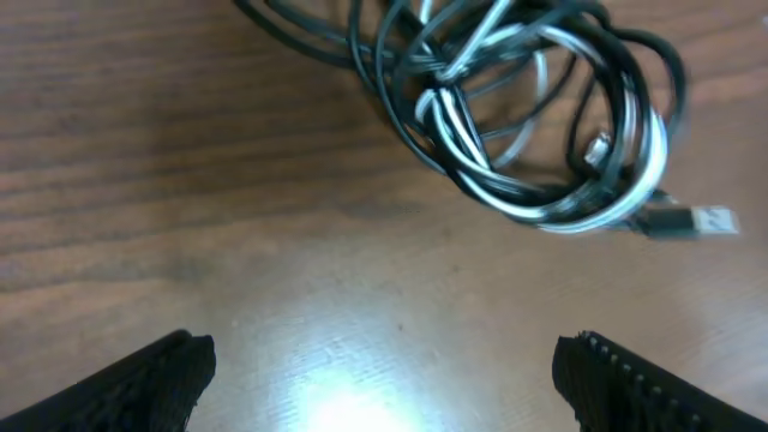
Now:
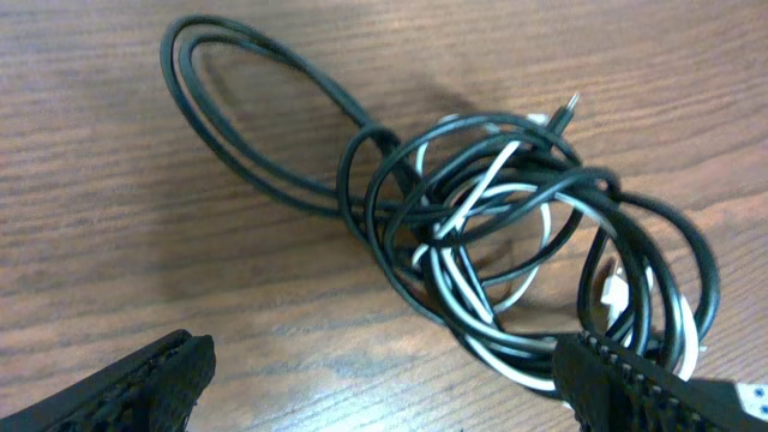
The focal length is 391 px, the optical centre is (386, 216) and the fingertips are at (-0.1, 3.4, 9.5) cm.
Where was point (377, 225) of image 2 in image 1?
[385, 73]
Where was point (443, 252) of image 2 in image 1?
[445, 99]
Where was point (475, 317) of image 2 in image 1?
[472, 160]
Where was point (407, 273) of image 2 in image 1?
[411, 124]
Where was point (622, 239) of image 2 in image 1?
[609, 67]
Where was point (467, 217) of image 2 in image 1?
[467, 64]
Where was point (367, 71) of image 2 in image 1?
out of view
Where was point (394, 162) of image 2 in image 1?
[399, 8]
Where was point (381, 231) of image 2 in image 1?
[388, 78]
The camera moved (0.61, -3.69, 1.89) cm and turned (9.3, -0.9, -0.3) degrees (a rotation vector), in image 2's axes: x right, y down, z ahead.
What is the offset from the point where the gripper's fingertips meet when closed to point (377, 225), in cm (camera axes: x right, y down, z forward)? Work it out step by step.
In image 1: (385, 73)
Lens distortion: small
With the camera's turn undone = (385, 73) rotated by (-9.3, 0.9, 0.3) degrees = (392, 141)
Shift in y = 141 - 225 = -84 px
Pixels from centre = 141 - 216 = -75 px
Depth = (focal length × move down - pixels from centre × move ahead) / shift = (391 × (-3.69) - (-75) × 1.89) / (-84) = (-1442.79 - (-141.75)) / (-84) = -1301.04 / (-84) = 15.5 cm
Right of the camera = (x - centre x) × depth / focal length = (377 - 386) × 15.5 / 391 = -0.4 cm
Down from the camera = (y - centre y) × depth / focal length = (225 - 216) × 15.5 / 391 = 0.4 cm
From the fingertips = (right, down, depth) - fingertips = (-0.4, 0.4, 15.5) - (-0.1, 3.4, 9.5) = (-0.3, -3.0, 6.0) cm
Between the fingers? no
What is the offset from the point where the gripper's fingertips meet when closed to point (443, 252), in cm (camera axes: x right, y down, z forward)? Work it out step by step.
In image 1: (445, 99)
Lens distortion: small
With the camera's turn undone = (445, 99) rotated by (-9.3, 0.9, 0.3) degrees = (450, 166)
Shift in y = 166 - 252 = -86 px
Pixels from centre = 166 - 216 = -50 px
Depth = (focal length × move down - pixels from centre × move ahead) / shift = (391 × (-3.69) - (-50) × 1.89) / (-86) = (-1442.79 - (-94.5)) / (-86) = -1348.29 / (-86) = 15.7 cm
Right of the camera = (x - centre x) × depth / focal length = (443 - 386) × 15.7 / 391 = 2.3 cm
Down from the camera = (y - centre y) × depth / focal length = (252 - 216) × 15.7 / 391 = 1.4 cm
From the fingertips = (right, down, depth) - fingertips = (2.3, 1.4, 15.7) - (-0.1, 3.4, 9.5) = (2.4, -2.0, 6.2) cm
Between the fingers? no
